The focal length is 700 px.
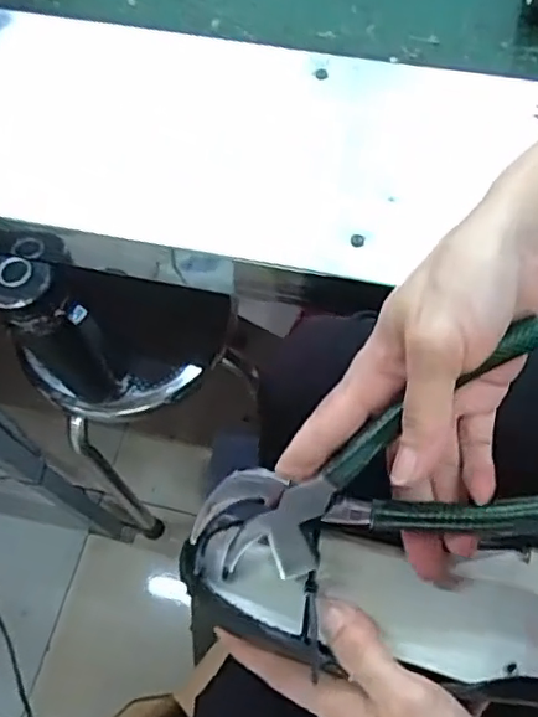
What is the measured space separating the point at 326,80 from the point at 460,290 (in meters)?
0.45

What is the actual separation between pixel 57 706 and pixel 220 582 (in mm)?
1103

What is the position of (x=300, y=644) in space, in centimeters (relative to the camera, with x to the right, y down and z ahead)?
(1.5, 12.9, 30.8)

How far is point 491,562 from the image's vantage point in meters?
0.32

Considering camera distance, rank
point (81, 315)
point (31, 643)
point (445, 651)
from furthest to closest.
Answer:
point (31, 643) > point (81, 315) > point (445, 651)

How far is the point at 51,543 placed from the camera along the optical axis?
126.7 cm

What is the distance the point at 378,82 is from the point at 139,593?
1137mm

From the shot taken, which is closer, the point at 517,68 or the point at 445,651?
the point at 445,651

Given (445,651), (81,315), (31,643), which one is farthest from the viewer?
(31,643)

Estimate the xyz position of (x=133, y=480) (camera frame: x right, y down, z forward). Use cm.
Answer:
(-24.3, 22.3, 127.2)

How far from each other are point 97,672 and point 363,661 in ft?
3.86

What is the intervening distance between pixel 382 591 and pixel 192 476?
1.01 m

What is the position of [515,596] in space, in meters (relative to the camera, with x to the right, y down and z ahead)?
(0.114, 0.110, 0.312)

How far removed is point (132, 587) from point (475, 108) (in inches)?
45.73

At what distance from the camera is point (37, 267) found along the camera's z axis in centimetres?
64.2

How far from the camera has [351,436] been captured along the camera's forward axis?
306 mm

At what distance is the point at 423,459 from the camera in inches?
10.66

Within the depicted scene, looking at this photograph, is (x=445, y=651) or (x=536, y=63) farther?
(x=536, y=63)

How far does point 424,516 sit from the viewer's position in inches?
11.80

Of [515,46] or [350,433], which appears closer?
[350,433]

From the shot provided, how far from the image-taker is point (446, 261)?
26.8cm

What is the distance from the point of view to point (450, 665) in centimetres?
30.2

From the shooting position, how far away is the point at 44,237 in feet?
2.15
